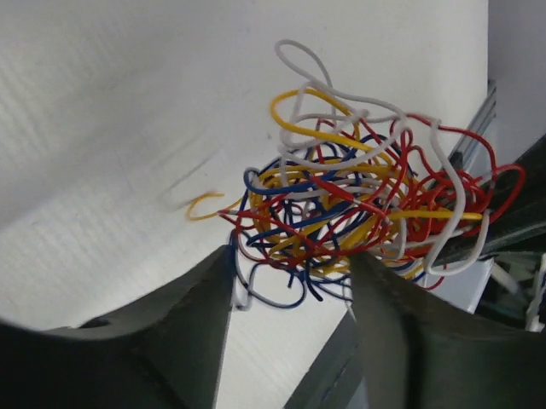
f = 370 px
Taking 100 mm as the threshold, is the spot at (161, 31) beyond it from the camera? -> Yep
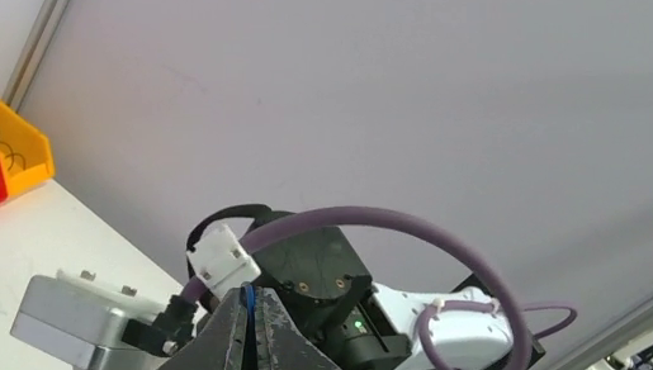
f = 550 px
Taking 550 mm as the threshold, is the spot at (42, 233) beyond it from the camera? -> Yep
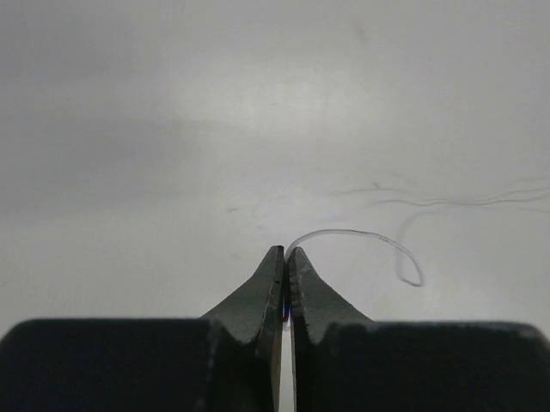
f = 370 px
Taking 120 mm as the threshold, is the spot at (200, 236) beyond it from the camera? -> Yep
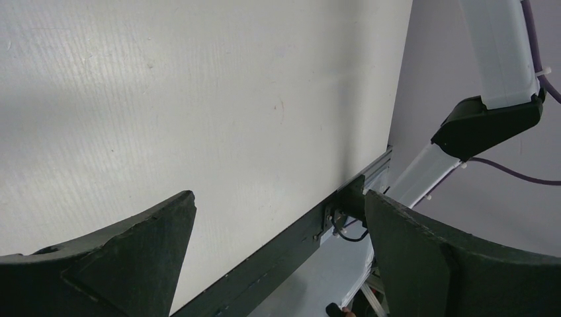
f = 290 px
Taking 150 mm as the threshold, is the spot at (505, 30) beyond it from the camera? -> Yep
